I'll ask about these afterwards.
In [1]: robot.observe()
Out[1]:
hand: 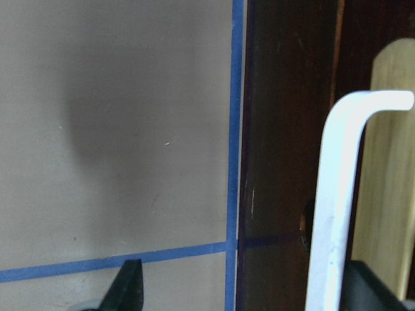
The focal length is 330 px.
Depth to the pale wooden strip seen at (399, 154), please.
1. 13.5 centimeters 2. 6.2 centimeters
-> 1.
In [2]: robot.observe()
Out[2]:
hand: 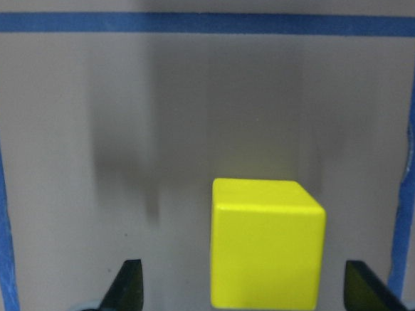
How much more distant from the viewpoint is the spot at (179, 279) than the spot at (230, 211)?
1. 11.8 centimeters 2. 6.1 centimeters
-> 2.
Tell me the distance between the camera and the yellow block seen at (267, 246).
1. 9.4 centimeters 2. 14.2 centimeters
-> 2.
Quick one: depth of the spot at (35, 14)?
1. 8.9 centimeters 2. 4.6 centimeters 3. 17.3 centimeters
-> 3.
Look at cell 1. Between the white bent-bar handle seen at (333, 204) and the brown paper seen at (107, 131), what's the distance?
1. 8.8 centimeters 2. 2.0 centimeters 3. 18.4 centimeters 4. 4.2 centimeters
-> 3.
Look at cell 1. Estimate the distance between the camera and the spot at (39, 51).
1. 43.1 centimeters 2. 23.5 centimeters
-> 2.
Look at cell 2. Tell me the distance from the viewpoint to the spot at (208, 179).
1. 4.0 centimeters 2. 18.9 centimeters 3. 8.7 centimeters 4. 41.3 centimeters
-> 2.
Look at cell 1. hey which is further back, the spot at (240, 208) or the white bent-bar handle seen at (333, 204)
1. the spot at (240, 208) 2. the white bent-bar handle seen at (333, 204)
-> 1.
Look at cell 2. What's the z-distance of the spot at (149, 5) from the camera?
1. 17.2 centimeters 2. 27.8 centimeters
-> 1.
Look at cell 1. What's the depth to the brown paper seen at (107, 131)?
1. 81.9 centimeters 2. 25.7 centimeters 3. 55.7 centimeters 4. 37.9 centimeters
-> 2.
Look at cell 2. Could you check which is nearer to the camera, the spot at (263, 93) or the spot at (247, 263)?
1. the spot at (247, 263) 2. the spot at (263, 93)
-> 1.
